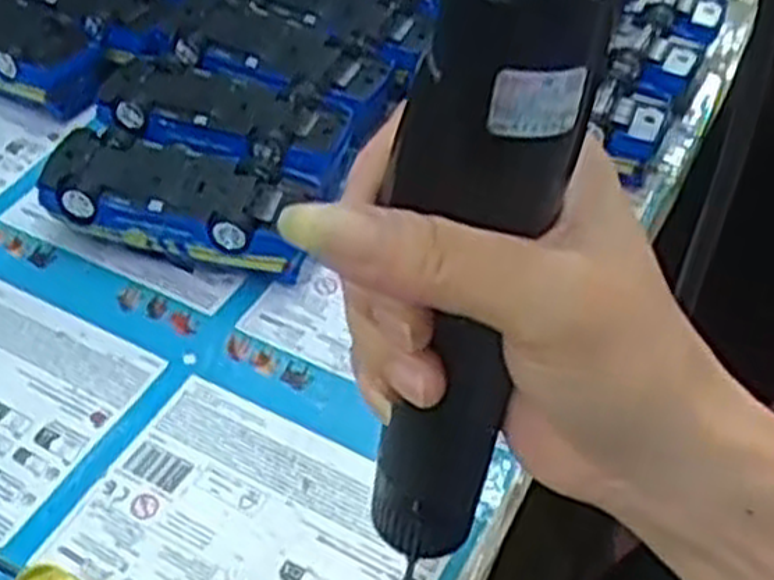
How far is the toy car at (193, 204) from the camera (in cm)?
50.8
